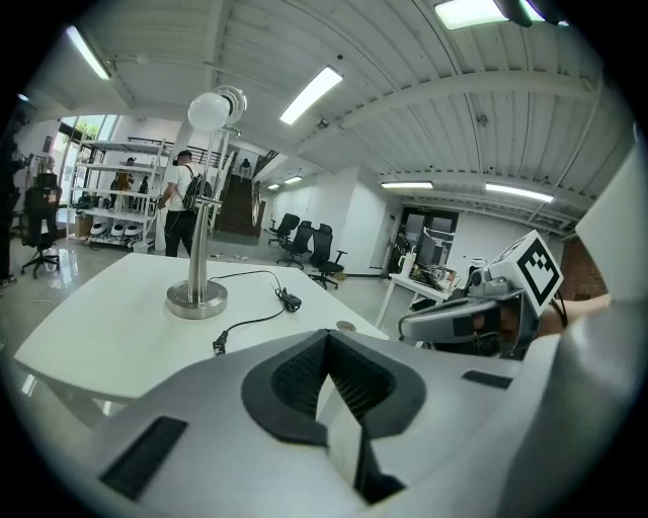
So how far away from us is the lamp near (198, 258) in this picture in meters? Return JSON.
=> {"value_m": 0.28}
So how far away from us is the spot at (448, 239) in this picture in meters? Return JSON.
=> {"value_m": 3.72}
So how far away from us is the inline switch near (290, 300) in this picture in meters? Return JSON.
=> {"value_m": 0.40}
So how far away from us is the spot at (458, 228) in this picture in meters? Return JSON.
=> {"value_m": 3.48}
So how far away from us is the upright pole near (198, 223) in this picture in meters? Return JSON.
=> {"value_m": 0.26}
So how far away from us is the spot at (440, 312) in this picture in meters? Return JSON.
=> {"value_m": 0.14}
Of the spot at (209, 135) and the spot at (357, 156), which is a longer way from the camera? Return JSON.
=> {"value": "spot at (209, 135)"}
Find the depth of the spot at (314, 322). Answer in meters. Return JSON.
=> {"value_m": 0.39}
